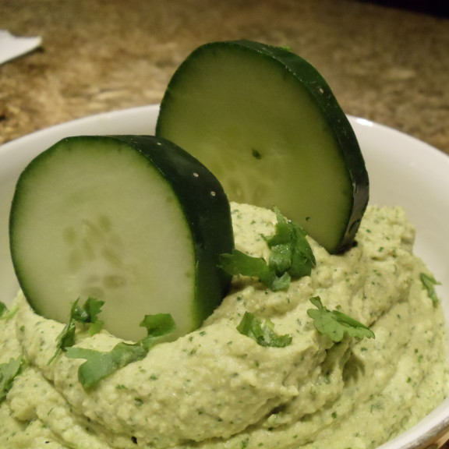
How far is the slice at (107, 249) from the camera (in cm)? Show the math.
Opposite edges: (9, 237), (234, 239)
Real size ≈ 5.0 cm
Size in the image = √((234 − 9)² + (239 − 237)²) = 225 px
Focal length ≈ 760 px
Distance = focal length × real size ÷ size in the image = 760 × 5.0 ÷ 225 = 16.9 cm
